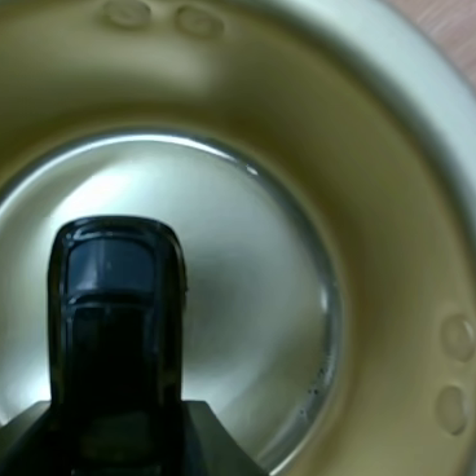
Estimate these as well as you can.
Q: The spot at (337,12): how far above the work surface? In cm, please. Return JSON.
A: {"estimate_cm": 7.1}
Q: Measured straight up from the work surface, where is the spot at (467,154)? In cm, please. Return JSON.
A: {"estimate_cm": 7.1}
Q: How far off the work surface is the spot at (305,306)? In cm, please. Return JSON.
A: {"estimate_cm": 0.0}
